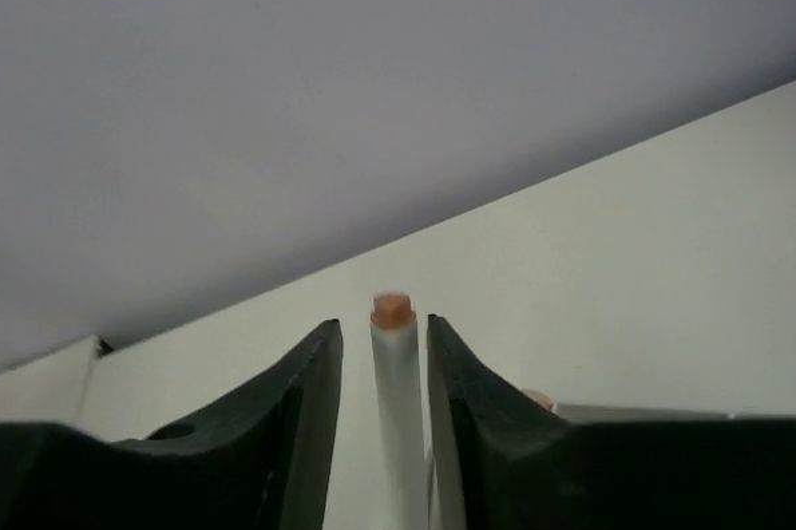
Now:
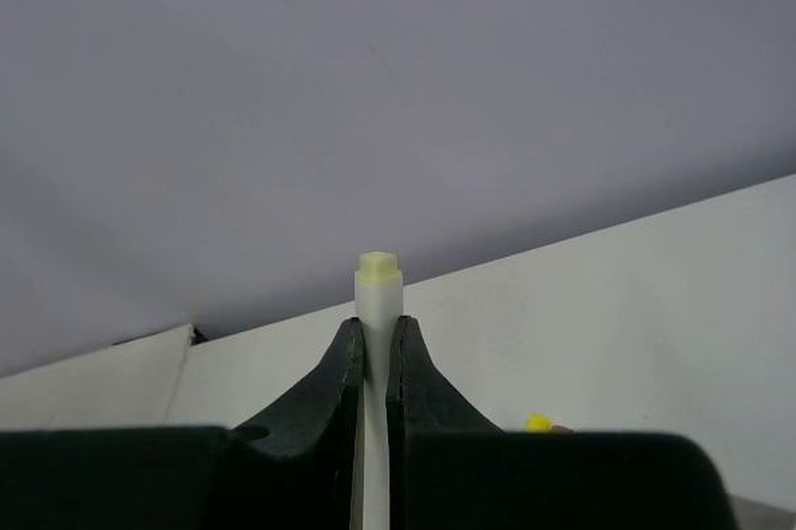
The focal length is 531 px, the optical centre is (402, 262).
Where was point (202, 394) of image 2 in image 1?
[111, 407]
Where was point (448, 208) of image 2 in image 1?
[360, 182]
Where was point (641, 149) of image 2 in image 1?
[546, 106]
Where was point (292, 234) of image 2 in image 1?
[197, 224]
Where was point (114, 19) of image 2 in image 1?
out of view
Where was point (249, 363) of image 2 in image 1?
[162, 368]
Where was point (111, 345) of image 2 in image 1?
[6, 370]
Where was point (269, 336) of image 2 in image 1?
[183, 338]
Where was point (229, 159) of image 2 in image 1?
[116, 144]
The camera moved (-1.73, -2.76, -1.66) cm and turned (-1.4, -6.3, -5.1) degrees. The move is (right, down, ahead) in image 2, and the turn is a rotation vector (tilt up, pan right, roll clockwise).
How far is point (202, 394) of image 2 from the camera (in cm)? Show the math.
Match in image 1: (111, 407)
Lens distortion: small
Corrected for the turn = (111, 407) rotated by (1.4, 6.3, 5.1) degrees = (174, 364)
Parallax in y = 364 - 394 = -30 px
Pixels from centre = 364 - 262 = 102 px
Depth = (focal length * move down - pixels from centre * move ahead) / parallax = (531 * (-2.76) - 102 * (-1.66)) / (-30) = (-1465.56 - (-169.32)) / (-30) = -1296.24 / (-30) = 43.2 cm
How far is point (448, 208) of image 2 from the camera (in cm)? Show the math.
Match in image 1: (360, 182)
Lens distortion: small
Corrected for the turn = (360, 182) rotated by (1.4, 6.3, 5.1) degrees = (426, 168)
Parallax in y = 168 - 208 = -40 px
Pixels from centre = 168 - 262 = -94 px
Depth = (focal length * move down - pixels from centre * move ahead) / parallax = (531 * (-2.76) - (-94) * (-1.66)) / (-40) = (-1465.56 - 156.04) / (-40) = -1621.6 / (-40) = 40.5 cm
